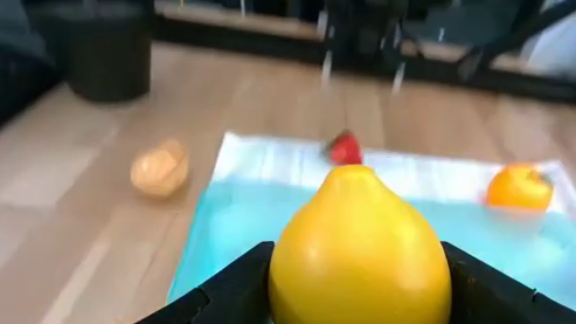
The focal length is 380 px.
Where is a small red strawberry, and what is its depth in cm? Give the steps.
Position in the image: (344, 149)
Opposite edges: (326, 149), (358, 146)
Size in pixels = √((358 - 326)² + (149 - 146)²) = 32 px
Physical size ≈ 3.2 cm
Depth = focal length × physical size / size in pixels = 380 × 3.2 / 32 = 38.0 cm
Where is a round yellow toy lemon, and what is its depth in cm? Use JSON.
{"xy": [361, 289], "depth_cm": 7.1}
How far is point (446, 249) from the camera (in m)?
0.096
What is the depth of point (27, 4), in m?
0.361
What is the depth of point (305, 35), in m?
0.605
